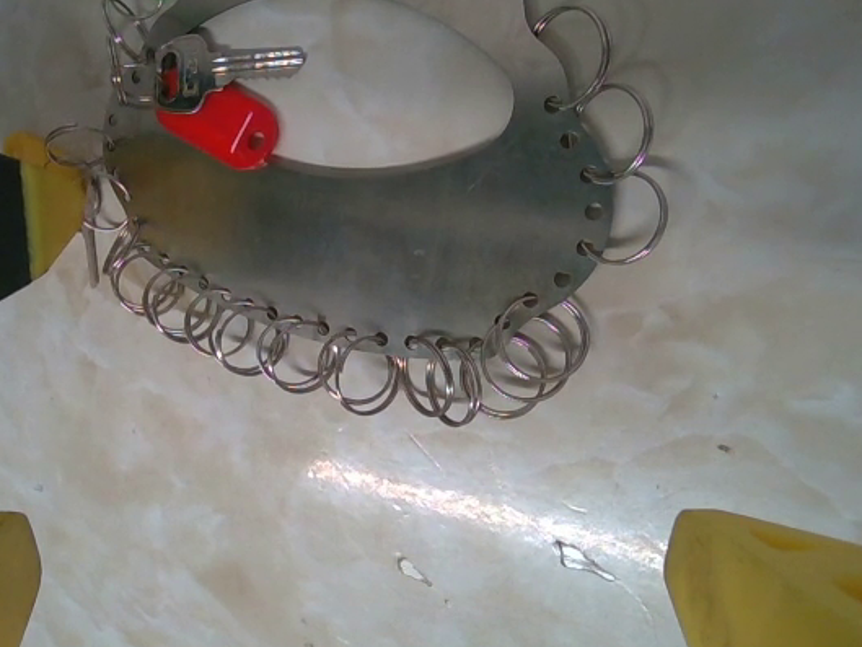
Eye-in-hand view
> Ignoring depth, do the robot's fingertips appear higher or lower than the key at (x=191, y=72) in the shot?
Lower
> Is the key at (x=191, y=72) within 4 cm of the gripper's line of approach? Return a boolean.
False
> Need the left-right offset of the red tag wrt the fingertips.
Left: 3.5 cm
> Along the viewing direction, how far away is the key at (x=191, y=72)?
20.6 cm
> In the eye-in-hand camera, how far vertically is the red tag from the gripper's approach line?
Up: 3.4 cm
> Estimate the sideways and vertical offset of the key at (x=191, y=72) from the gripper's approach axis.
Left: 5.1 cm, up: 4.9 cm
